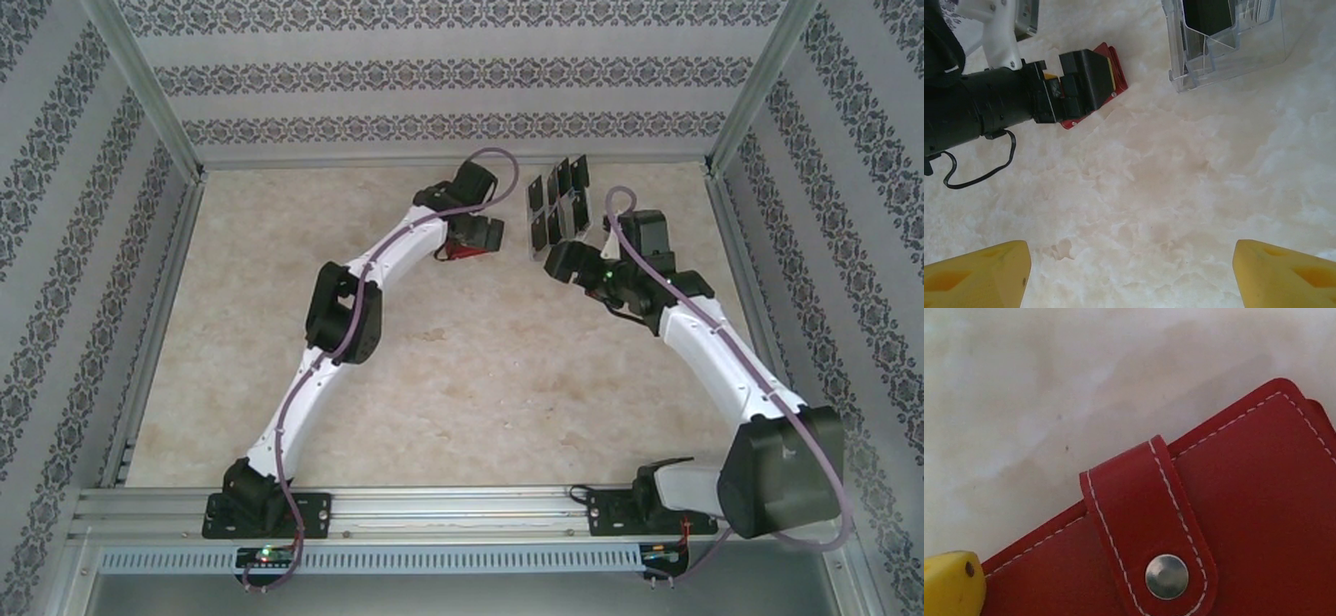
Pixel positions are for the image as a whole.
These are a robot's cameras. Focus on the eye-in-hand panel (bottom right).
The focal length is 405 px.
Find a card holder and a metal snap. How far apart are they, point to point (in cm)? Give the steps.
Card holder: at (1269, 517), depth ~ 9.7 cm
Metal snap: at (1167, 576), depth ~ 9.2 cm
Gap across the image ~ 2.8 cm
Depth gap = 9.7 - 9.2 = 0.5 cm
Total distance = sqrt(gap across the image**2 + depth gap**2) = sqrt(2.8**2 + 0.5**2) = 2.8 cm
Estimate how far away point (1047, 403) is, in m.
0.111
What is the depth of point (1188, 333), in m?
0.113
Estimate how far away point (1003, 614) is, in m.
0.095
